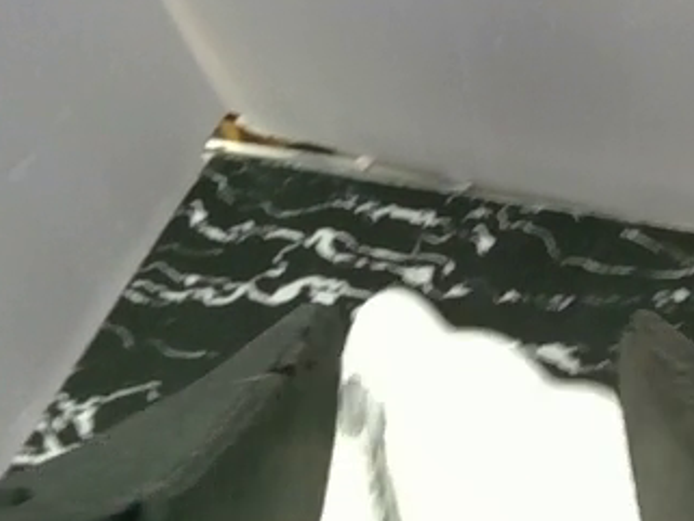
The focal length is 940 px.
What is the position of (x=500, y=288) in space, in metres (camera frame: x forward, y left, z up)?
(0.584, -0.098, -0.017)

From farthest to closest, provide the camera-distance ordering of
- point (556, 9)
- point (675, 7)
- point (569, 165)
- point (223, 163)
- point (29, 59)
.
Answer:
point (223, 163)
point (569, 165)
point (29, 59)
point (556, 9)
point (675, 7)

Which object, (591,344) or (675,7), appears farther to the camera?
(591,344)

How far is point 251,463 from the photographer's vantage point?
9.4 cm

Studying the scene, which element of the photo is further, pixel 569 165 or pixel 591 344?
pixel 569 165

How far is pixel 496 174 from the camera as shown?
0.669m

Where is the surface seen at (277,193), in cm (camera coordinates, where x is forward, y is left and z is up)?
(68.4, 4.6, 4.9)

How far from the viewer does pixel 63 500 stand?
0.079 meters

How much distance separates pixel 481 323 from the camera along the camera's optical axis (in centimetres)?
57.2

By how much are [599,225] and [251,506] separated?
0.533m

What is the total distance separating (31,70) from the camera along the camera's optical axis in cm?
58.7

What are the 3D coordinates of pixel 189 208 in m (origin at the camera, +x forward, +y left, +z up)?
(0.697, 0.110, 0.038)

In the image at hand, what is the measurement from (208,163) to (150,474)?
0.648 m

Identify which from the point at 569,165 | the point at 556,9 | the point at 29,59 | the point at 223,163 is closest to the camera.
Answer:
the point at 556,9

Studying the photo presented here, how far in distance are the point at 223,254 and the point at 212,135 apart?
127mm

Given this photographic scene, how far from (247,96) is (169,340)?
0.208 metres

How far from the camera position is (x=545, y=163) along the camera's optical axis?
2.078ft

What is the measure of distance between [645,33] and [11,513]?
0.489 meters

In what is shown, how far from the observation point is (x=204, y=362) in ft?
1.993

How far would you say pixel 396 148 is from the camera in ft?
2.285

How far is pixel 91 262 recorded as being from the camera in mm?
651

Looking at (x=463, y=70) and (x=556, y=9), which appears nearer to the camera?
(x=556, y=9)

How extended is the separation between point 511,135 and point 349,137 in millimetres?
140
